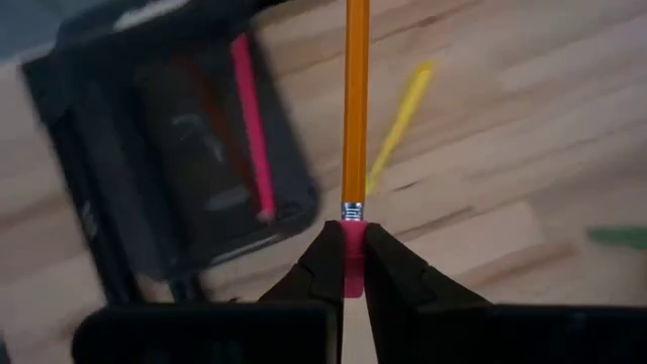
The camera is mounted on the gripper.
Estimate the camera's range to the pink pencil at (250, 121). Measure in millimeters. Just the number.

299

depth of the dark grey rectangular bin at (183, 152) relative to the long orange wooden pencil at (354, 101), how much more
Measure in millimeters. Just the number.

196

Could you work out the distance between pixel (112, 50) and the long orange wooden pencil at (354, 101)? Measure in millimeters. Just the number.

269

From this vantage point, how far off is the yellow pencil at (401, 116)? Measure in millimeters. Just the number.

297

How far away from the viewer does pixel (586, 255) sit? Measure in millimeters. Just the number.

300

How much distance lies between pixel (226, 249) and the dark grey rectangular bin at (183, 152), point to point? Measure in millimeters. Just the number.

98

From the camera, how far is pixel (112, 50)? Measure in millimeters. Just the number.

274

